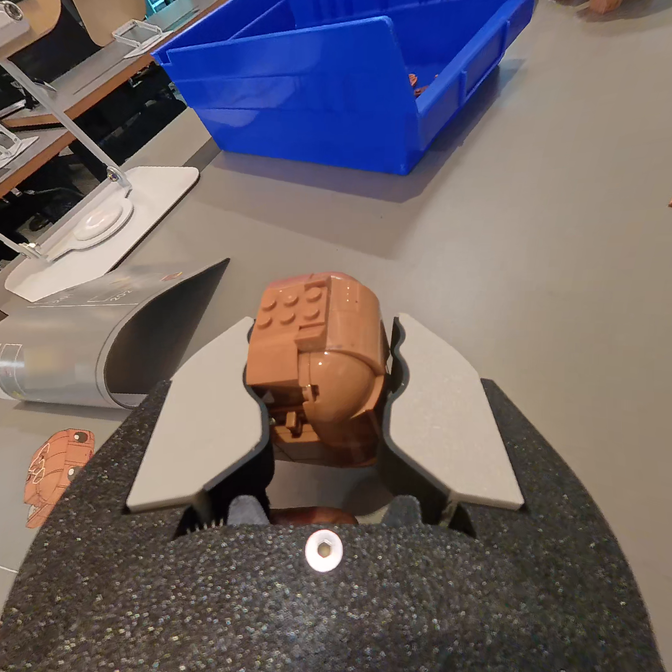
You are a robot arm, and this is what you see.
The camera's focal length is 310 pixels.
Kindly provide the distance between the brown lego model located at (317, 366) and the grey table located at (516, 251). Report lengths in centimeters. roughly 16.9 cm
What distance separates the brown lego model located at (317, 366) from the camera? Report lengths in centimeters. roughly 8.6 cm
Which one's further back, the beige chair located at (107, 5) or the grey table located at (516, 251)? the beige chair
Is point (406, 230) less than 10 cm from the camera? no
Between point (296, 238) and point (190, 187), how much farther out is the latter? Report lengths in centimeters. roughly 10.1 cm
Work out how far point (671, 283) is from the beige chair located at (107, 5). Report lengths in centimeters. roughly 214.8 cm
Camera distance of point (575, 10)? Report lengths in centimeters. roughly 33.5 cm
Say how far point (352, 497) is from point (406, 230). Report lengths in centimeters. roughly 18.0 cm
